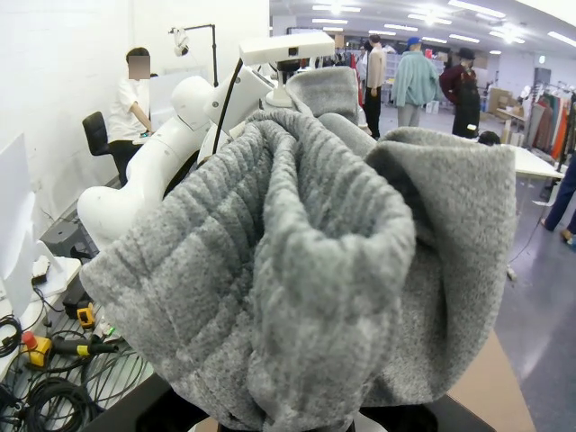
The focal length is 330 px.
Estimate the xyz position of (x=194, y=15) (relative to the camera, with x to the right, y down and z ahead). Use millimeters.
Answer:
(-1123, -2522, 3226)

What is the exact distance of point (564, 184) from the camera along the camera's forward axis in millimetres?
2214

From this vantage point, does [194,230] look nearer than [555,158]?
Yes

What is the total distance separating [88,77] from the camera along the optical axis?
9.009ft

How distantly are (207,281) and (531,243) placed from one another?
314.5 centimetres

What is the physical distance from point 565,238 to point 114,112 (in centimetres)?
429.4

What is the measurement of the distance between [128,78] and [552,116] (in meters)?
5.139

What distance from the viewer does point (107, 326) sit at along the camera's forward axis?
2.345ft

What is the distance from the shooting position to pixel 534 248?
226.1 centimetres

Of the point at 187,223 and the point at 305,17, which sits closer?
the point at 187,223

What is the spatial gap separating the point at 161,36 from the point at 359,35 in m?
3.705

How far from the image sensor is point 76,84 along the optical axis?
2.585 metres

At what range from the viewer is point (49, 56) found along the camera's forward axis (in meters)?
2.114

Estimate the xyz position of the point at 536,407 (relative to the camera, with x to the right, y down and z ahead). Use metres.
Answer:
(1.237, 0.903, 1.082)

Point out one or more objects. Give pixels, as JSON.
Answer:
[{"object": "ribbed waistband", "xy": [297, 270]}]

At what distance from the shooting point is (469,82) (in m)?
3.057

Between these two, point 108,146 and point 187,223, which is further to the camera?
point 108,146

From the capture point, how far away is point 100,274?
0.073 meters
